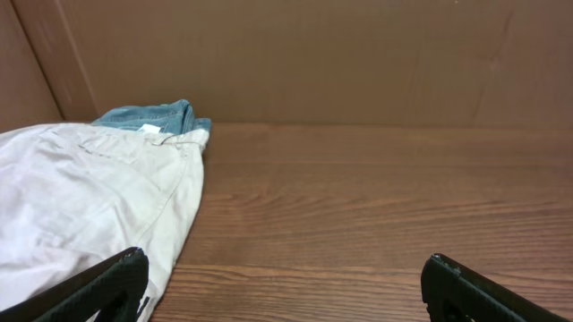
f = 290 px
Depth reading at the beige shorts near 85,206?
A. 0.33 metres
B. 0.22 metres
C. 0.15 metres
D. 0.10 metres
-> A
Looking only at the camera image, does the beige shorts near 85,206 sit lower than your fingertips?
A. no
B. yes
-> A
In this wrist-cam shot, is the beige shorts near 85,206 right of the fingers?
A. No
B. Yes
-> A
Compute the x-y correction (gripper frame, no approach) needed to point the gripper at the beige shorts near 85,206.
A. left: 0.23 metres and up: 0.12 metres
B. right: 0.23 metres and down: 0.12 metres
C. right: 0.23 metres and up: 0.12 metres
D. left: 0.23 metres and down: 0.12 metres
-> D
